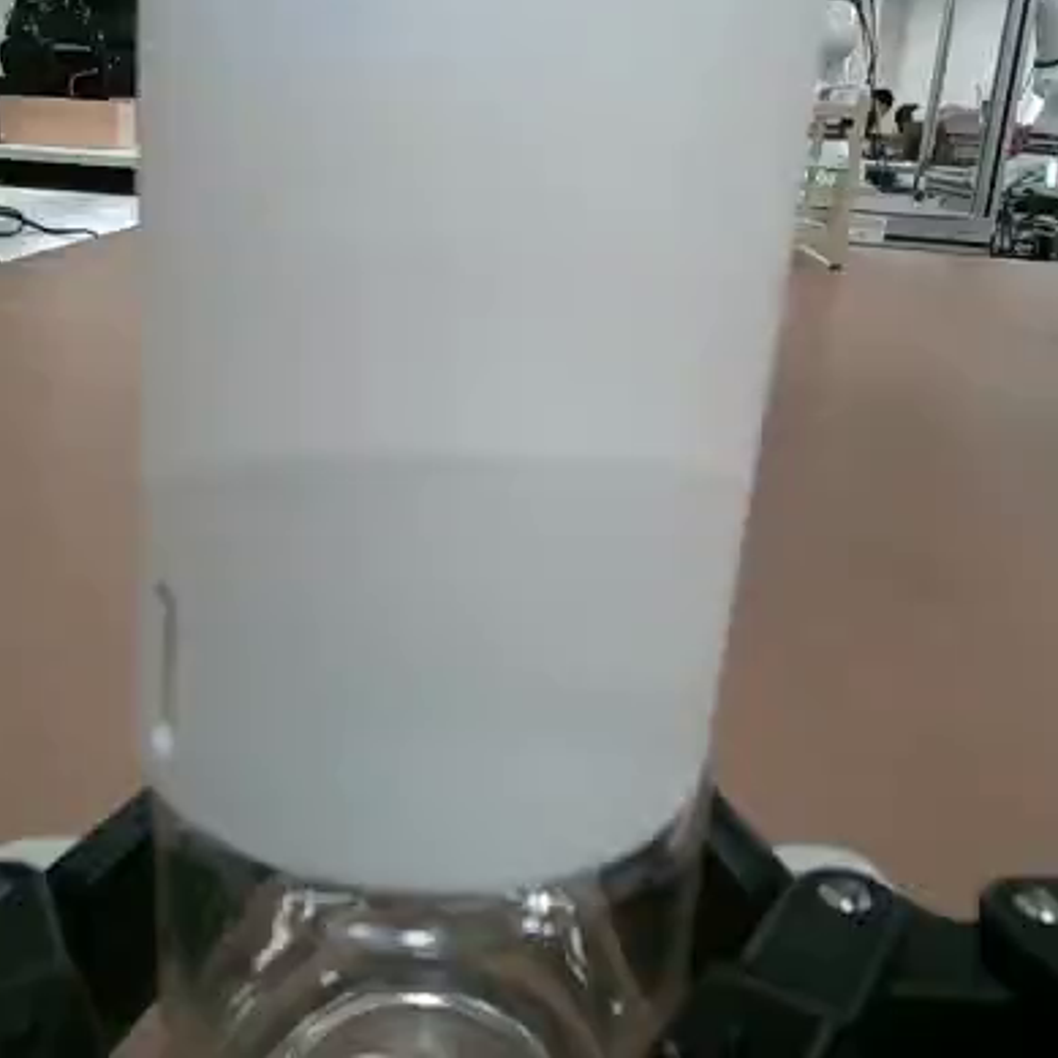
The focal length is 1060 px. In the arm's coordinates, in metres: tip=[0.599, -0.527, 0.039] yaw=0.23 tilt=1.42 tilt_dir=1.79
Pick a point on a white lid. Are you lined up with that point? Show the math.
White lid: at (450, 297)
Going straight down, the gripper lands at: (438, 982)
Offset right in the picture: about 0.001 m
Offset up in the picture: about -0.057 m (measured parallel to the ground, though from here the point appears above the landing spot)
Picture right, in the arm's axes = (cos(yaw), sin(yaw)) = (cos(0.23), sin(0.23)) = (0.974, 0.228)
Picture up, in the arm's axes = (-sin(yaw), cos(yaw)) = (-0.228, 0.974)
Move = offset right * picture right + offset up * picture up = 0.001 * (0.974, 0.228) + (-0.057) * (-0.228, 0.974) = (0.014, -0.055) m
New position = tip + move = (0.599, -0.527) + (0.014, -0.055) = (0.613, -0.582) m
Length of the move = sqrt(0.014^2 + (-0.055)^2) = 0.057 m
Lined up (within 0.02 m)? 0.057 >= 0.02, so no
